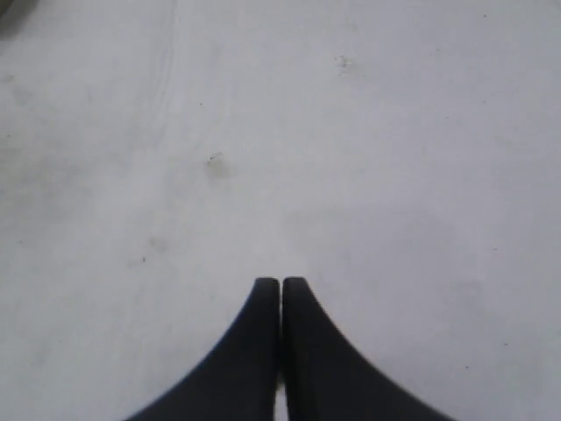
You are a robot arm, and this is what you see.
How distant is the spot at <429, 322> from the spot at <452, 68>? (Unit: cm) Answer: 23.2 centimetres
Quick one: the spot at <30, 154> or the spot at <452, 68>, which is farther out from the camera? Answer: the spot at <452, 68>
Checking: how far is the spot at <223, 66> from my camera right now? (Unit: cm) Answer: 33.8 centimetres
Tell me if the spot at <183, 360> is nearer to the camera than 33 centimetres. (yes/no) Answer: yes
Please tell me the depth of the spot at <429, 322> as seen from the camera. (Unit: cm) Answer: 21.7 centimetres
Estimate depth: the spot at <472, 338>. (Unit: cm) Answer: 21.3 centimetres
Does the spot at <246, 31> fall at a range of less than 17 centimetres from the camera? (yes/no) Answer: no
